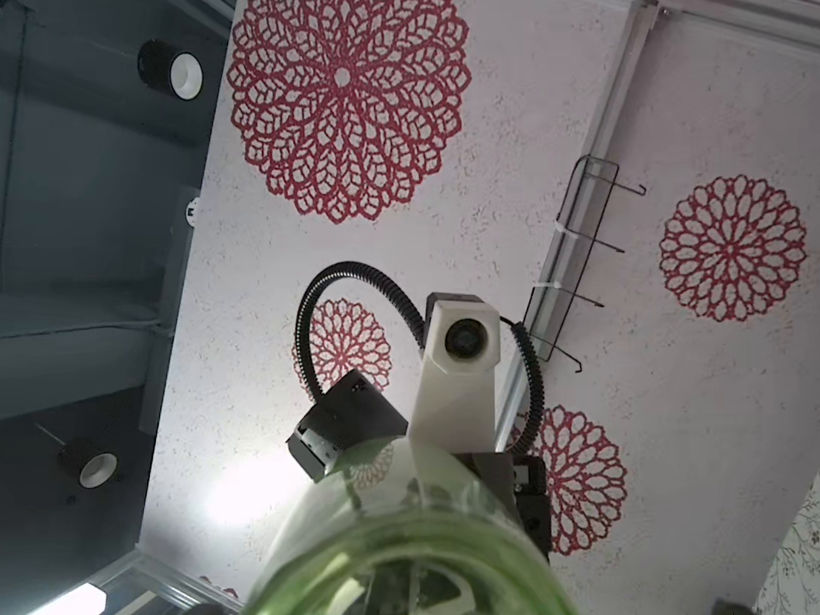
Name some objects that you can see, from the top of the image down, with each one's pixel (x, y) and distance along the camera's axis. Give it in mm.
1. black ceiling spotlight: [169, 70]; 1838 mm
2. metal hook rack: [592, 180]; 634 mm

